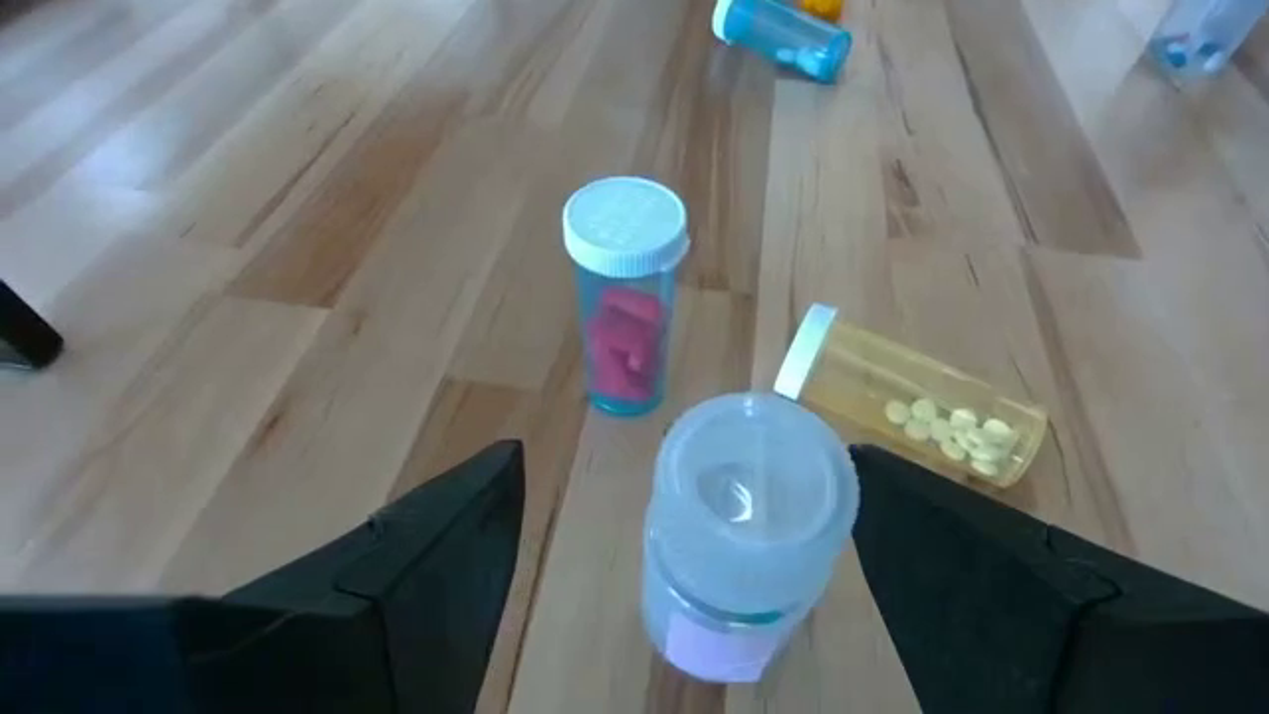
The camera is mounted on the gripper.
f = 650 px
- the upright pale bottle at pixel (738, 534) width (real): 1.2 in
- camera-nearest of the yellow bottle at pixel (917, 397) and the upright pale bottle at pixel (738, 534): The upright pale bottle
